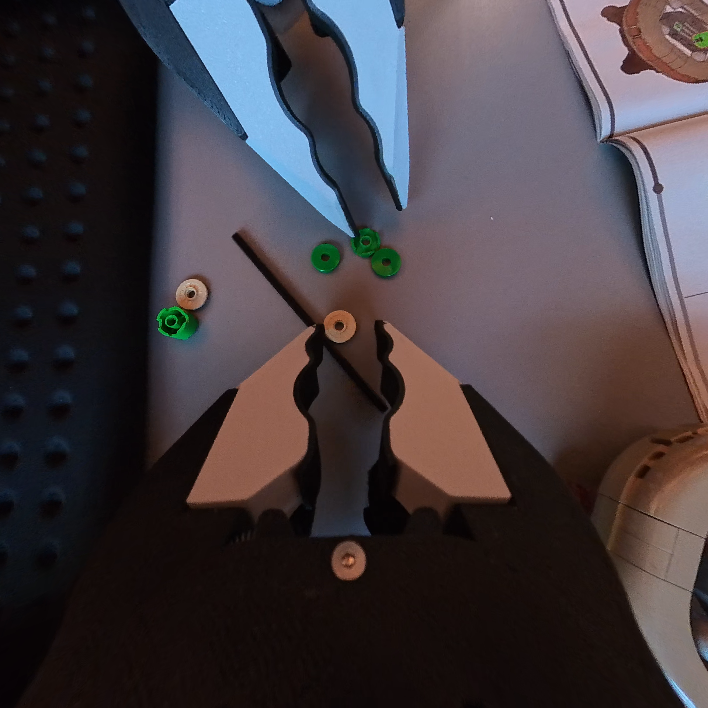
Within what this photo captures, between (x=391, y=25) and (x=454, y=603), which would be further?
(x=391, y=25)

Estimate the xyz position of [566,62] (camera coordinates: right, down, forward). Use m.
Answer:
(0.124, -0.169, 0.172)

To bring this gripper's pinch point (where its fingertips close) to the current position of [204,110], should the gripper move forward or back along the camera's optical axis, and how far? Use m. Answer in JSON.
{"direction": "forward", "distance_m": 0.027}

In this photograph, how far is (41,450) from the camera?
0.451 ft

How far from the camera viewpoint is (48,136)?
6.27 inches

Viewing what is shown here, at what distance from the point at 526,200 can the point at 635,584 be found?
172 millimetres

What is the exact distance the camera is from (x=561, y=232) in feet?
0.525

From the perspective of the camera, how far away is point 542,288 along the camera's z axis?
6.17 inches

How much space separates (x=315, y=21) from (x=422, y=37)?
0.111 meters

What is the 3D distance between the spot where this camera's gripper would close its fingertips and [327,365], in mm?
23

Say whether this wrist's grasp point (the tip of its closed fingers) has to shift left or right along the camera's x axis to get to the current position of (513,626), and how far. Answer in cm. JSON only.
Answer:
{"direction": "right", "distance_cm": 2.5}

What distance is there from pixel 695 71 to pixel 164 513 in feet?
1.012

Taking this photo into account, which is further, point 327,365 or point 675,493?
point 327,365

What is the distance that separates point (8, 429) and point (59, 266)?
0.081 metres

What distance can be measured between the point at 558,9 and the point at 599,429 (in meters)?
0.242

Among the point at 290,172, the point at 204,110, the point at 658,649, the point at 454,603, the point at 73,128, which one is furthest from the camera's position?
the point at 204,110

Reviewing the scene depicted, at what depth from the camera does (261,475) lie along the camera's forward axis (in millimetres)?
68

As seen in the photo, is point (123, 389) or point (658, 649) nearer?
point (658, 649)

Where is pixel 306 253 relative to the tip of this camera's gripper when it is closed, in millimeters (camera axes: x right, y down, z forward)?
(-25, -43, 13)

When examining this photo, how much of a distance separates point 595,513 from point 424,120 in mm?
211

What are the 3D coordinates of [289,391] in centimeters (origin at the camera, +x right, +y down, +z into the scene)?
(-2.0, 1.2, 9.3)

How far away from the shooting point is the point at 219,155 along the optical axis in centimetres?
17.6

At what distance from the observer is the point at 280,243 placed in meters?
0.168

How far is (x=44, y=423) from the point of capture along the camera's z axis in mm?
139

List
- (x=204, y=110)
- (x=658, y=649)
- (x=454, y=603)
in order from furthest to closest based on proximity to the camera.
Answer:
(x=204, y=110), (x=658, y=649), (x=454, y=603)

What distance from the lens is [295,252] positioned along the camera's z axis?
0.547ft

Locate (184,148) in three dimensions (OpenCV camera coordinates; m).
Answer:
(-0.101, -0.123, 0.178)
